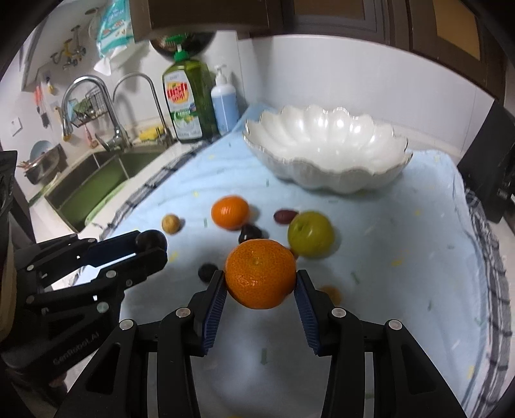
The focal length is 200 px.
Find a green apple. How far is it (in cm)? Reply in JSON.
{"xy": [310, 233], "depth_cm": 17.9}
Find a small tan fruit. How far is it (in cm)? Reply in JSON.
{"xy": [171, 222], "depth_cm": 23.5}
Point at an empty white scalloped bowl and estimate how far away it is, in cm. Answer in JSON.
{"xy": [325, 151], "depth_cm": 34.6}
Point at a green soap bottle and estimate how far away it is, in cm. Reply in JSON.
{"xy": [187, 100], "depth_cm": 37.2}
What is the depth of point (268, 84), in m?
0.39
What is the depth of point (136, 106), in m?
0.55
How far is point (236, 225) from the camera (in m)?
0.23
